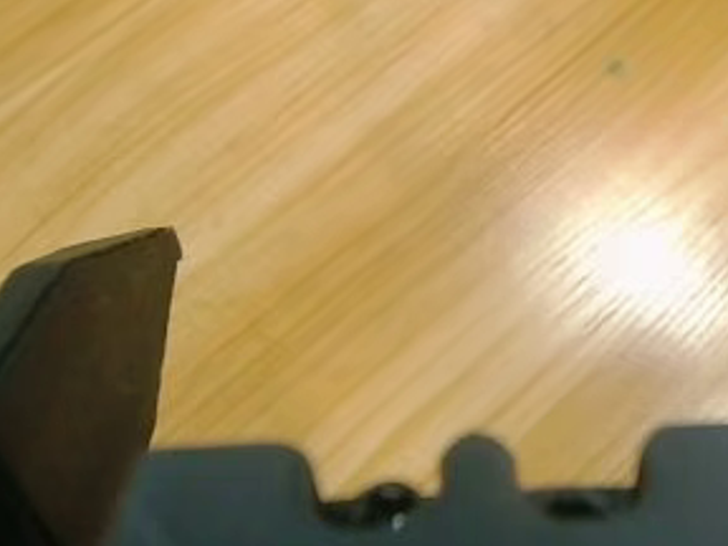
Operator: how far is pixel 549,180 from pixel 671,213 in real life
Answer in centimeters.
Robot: Estimated: 5.2cm.
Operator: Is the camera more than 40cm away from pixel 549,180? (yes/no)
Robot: no
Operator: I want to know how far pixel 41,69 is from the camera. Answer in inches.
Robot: It's about 11.8in away.
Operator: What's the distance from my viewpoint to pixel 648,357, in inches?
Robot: Estimated at 11.2in.
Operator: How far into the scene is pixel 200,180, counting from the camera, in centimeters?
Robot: It's about 29.4cm away.
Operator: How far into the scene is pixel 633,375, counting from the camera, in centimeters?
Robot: Around 28.3cm.
